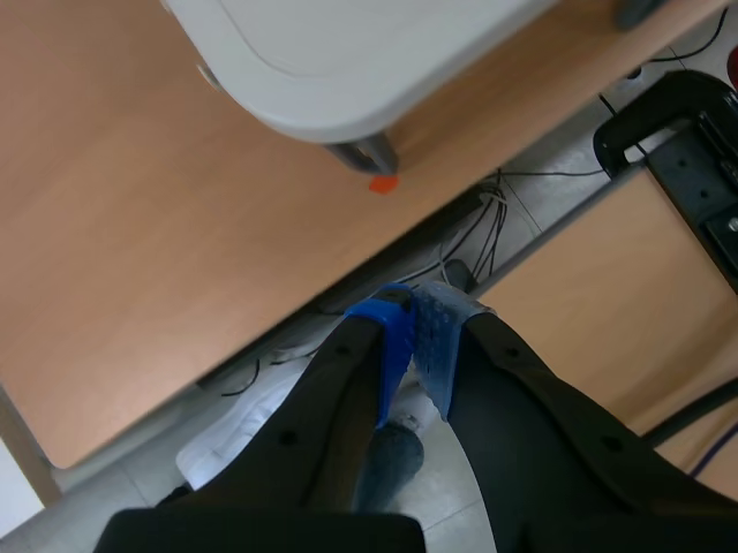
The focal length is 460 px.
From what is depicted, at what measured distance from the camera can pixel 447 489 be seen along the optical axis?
126.6 cm

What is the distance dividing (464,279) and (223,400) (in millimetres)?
682

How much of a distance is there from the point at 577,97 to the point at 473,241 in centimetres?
74.0

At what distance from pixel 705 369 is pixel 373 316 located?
386 mm

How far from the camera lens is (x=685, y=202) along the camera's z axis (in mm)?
359

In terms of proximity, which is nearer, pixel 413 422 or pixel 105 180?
pixel 105 180

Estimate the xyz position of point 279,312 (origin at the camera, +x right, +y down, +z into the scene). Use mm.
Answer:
(-94, 27, 456)

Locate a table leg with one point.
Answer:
(367,157)

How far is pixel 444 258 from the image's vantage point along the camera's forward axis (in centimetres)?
113.3

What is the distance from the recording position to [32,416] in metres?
0.519

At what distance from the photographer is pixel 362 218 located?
43.0 centimetres

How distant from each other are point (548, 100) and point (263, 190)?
274 millimetres

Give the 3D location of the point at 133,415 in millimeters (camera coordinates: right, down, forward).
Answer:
(-265, 143, 495)

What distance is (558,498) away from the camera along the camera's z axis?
6.8 cm

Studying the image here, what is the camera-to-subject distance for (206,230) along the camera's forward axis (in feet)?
1.511

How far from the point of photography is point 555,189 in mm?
1089

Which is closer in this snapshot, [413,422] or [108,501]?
[413,422]
